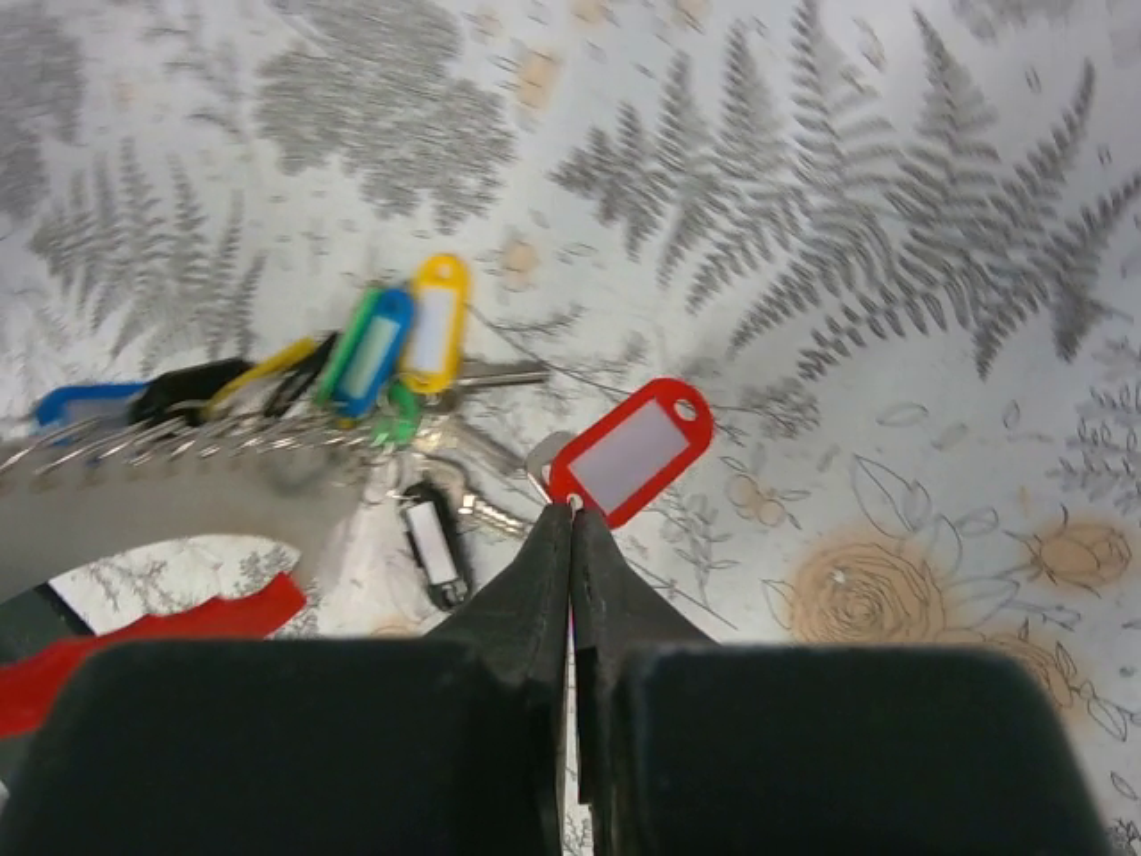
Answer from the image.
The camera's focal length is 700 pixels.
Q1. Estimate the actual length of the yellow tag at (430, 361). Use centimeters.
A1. approximately 4.8cm

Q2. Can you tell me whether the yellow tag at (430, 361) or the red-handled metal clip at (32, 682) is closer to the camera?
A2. the red-handled metal clip

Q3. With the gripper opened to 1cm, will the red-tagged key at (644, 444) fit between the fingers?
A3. no

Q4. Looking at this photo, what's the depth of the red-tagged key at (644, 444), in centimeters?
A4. approximately 16.2cm

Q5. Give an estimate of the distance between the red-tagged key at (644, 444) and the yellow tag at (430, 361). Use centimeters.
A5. approximately 11.1cm

